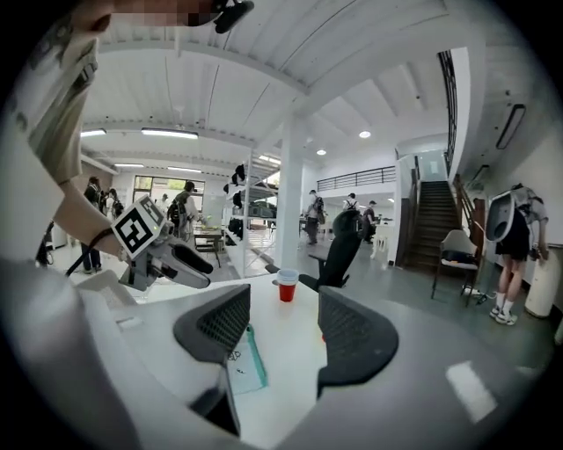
The surface at (265, 118) sits 2.06 m from the camera.
Out of the surface at (227, 167) and the surface at (281, 184), closest to the camera is the surface at (281, 184).
The surface at (257, 143) lies at a distance from the surface at (227, 167) of about 2.06 m.
The surface at (247, 198) lies at roughly 1.64 m from the camera.
In the real scene, the surface at (265, 118) and the surface at (254, 204) are separated by 1.70 m, point to point.
Straight-line distance, the surface at (197, 260) to the surface at (281, 184): 1.65 m.
The camera depth at the surface at (257, 143) is 2.84 m.
In this image, the depth of the surface at (197, 260) is roughly 0.24 m.
